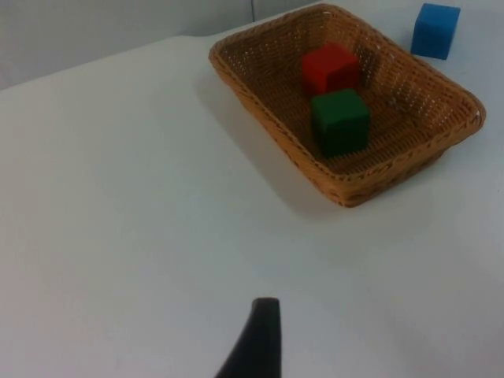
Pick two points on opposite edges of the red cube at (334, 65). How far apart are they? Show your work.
Actual size ≈ 6.6 cm
Opposite edges: (302, 72), (358, 61)
Size in pixels = √((358 - 302)² + (72 - 61)²) = 57 px
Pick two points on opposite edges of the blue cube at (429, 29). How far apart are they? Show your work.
Actual size ≈ 5.0 cm
Opposite edges: (414, 27), (453, 34)
Size in pixels = √((453 - 414)² + (34 - 27)²) = 40 px
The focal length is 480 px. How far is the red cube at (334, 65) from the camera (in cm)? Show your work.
Distance = focal length · actual size / size in pixels = 480 · 6.6 / 57 = 55.6 cm
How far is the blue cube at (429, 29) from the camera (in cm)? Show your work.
Distance = focal length · actual size / size in pixels = 480 · 5.0 / 40 = 60.0 cm
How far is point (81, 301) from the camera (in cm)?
45.2
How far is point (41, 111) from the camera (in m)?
0.643
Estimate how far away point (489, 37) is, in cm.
67.5
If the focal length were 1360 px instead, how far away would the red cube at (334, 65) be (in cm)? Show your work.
Distance = focal length · actual size / size in pixels = 1360 · 6.6 / 57 = 157.5 cm
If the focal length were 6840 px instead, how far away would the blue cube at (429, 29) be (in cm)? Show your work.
Distance = focal length · actual size / size in pixels = 6840 · 5.0 / 40 = 855.0 cm
